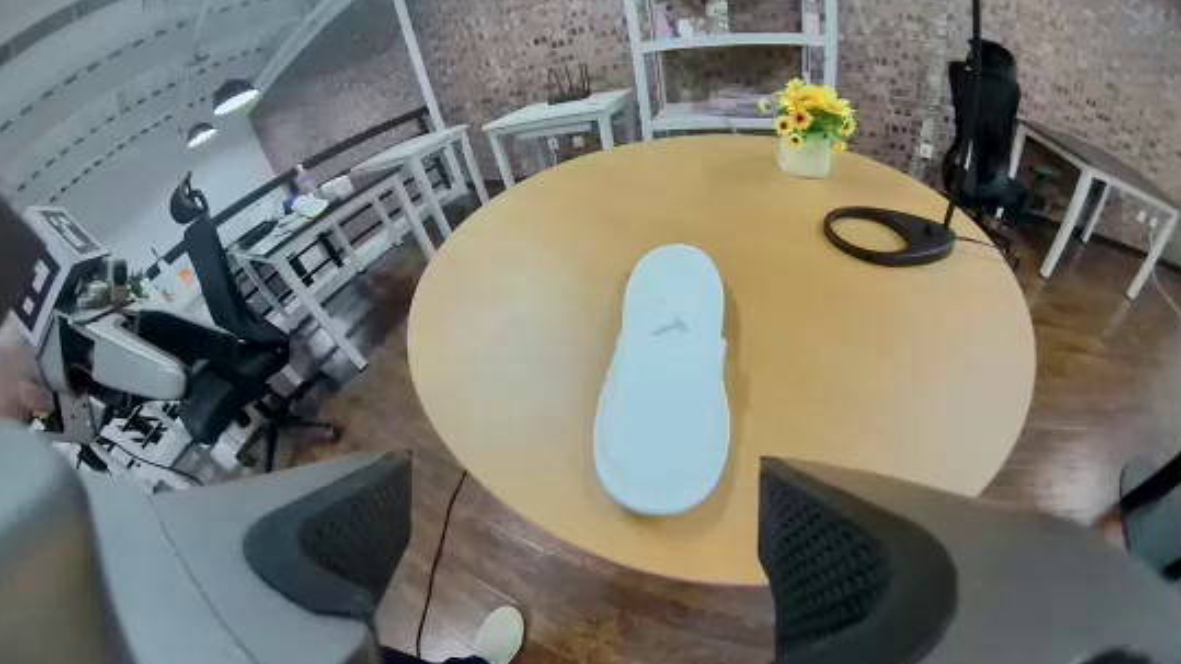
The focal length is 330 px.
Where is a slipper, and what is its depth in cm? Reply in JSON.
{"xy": [667, 375], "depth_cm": 27.0}
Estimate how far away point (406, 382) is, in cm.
138.2
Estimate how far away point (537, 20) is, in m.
2.010
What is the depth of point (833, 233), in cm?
40.6
